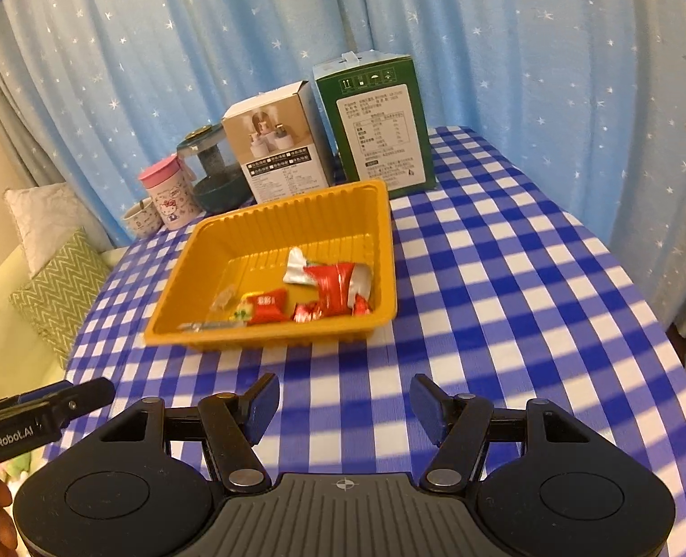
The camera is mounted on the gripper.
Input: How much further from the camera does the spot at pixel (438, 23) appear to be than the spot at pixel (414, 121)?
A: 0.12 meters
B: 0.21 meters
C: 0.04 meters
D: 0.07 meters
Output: A
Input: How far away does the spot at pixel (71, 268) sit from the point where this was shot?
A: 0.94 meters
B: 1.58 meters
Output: A
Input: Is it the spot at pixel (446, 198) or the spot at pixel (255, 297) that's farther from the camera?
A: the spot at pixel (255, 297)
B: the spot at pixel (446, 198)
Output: B
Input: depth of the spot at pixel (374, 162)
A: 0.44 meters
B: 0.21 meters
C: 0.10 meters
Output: A
